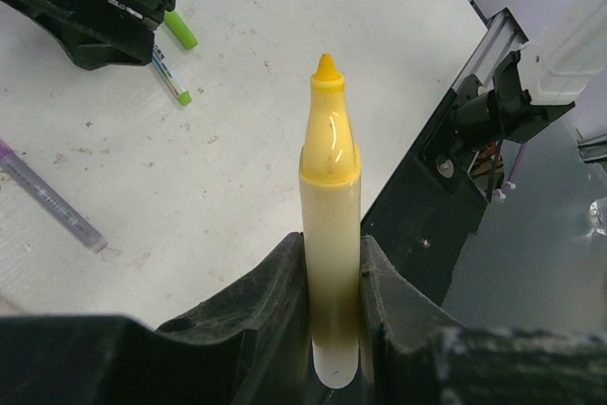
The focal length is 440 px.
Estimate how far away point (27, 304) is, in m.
0.270
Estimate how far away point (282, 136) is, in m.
0.417
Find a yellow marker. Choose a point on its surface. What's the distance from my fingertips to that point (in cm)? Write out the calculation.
Where the fingertips would meet: pixel (333, 242), depth ~ 14.9 cm
Yellow marker: pixel (331, 157), depth ~ 9.3 cm
Forward = object depth - fingertip depth = 9.3 - 14.9 = -5.6 cm
Right of the fingertips ~ 0.2 cm
Down from the fingertips ~ -2.4 cm
Total distance = sqrt(forward**2 + right**2 + down**2) = sqrt((-5.6)**2 + 0.2**2 + (-2.4)**2) = 6.1 cm
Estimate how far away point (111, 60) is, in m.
0.303
